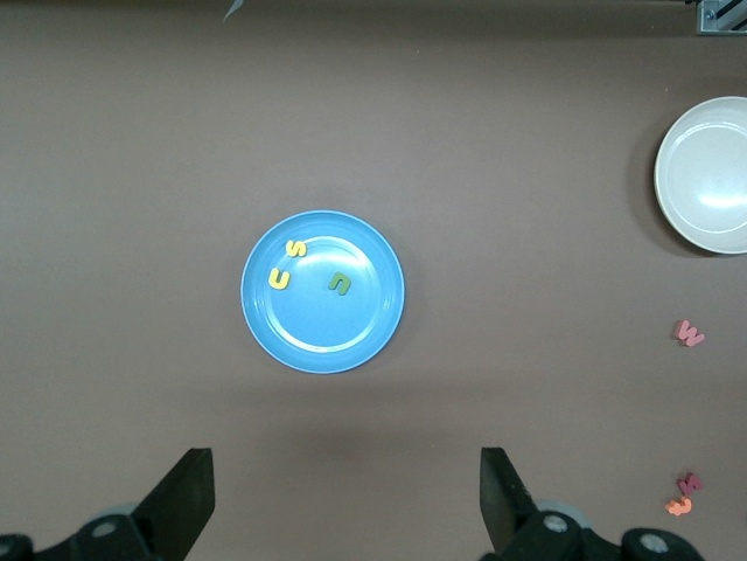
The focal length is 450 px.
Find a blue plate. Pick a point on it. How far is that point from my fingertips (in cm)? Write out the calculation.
Where the fingertips would meet: at (348, 456), depth ≈ 16.4 cm
Blue plate: at (322, 281), depth ≈ 56.6 cm
Forward = object depth - fingertip depth = 56.6 - 16.4 = 40.2 cm
Right of the fingertips ≈ -5.8 cm
Down from the fingertips ≈ -6.8 cm
Straight-line distance = √(forward² + right² + down²) = √(40.2² + (-5.8)² + (-6.8)²) = 41.2 cm
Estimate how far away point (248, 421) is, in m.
0.571
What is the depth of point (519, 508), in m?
0.114
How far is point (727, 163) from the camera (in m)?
0.579
